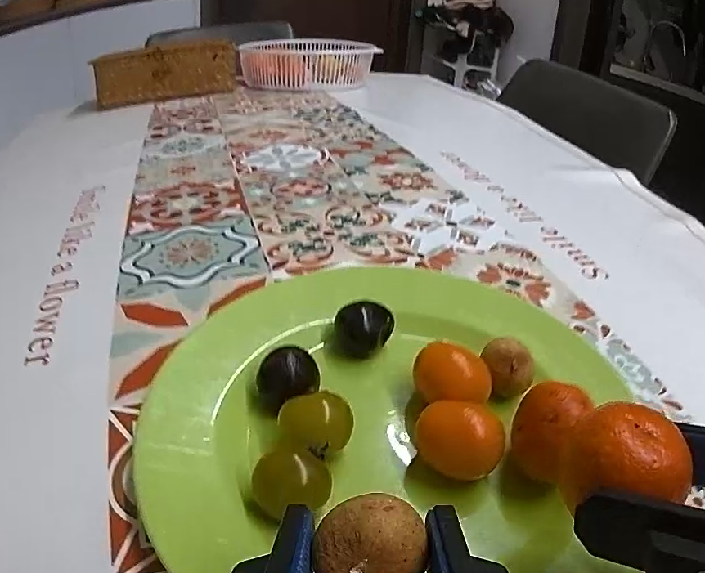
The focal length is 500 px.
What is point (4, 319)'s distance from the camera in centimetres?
27.3

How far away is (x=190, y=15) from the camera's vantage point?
1552 millimetres

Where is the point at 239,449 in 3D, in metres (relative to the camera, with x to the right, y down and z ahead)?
(-0.045, 0.063, 0.188)

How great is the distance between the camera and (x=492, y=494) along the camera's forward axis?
179mm

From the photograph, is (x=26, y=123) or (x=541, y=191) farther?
(x=26, y=123)

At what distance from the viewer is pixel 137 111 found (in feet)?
2.47

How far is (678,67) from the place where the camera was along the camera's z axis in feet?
7.77

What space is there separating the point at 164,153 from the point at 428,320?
41.5 centimetres

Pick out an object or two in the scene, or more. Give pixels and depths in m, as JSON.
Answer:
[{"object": "white basket", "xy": [308, 62], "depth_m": 0.847}, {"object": "round brown fruit", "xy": [370, 554], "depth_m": 0.091}, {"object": "green plate", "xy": [194, 409], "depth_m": 0.194}, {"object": "wicker box", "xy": [161, 74], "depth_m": 0.794}]

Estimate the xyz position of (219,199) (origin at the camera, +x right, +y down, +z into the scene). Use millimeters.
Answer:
(-113, -78, 421)

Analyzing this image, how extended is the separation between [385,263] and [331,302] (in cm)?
8.2

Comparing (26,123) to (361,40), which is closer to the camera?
(26,123)

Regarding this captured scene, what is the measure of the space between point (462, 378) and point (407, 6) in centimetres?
233.2

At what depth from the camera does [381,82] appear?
963 millimetres

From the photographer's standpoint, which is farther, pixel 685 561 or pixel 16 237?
pixel 16 237

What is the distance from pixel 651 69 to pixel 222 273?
299.1cm

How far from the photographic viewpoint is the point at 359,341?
235mm

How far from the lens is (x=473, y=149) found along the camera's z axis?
0.59 m
